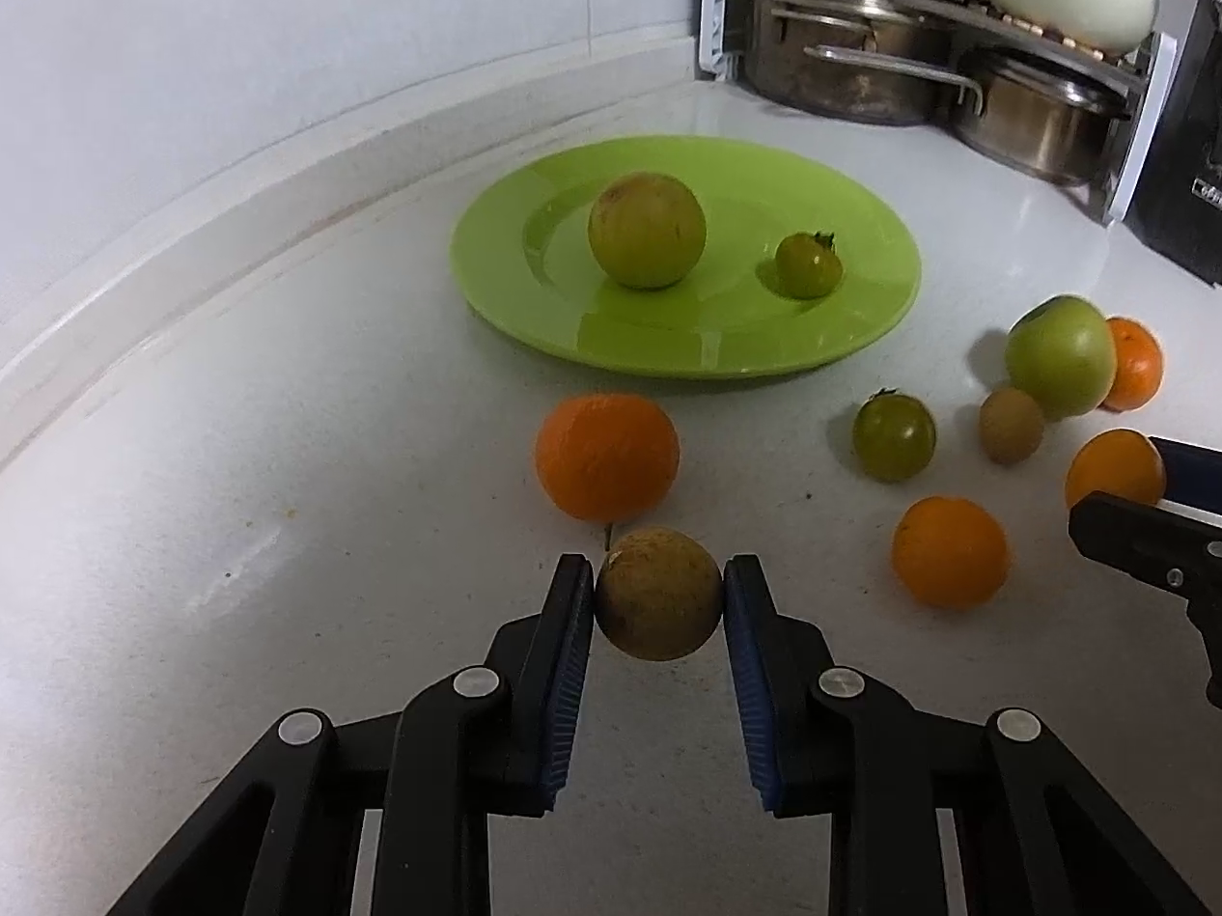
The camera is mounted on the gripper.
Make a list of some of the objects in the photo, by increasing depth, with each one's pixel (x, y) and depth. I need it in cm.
yellow-green round fruit: [659, 594]; 11.0 cm
green tomato: [894, 435]; 17.6 cm
green apple: [1062, 353]; 18.4 cm
yellow-green round fruit: [646, 230]; 22.4 cm
green tomato: [809, 265]; 23.3 cm
green plate: [521, 259]; 25.6 cm
metal pot: [1040, 118]; 36.8 cm

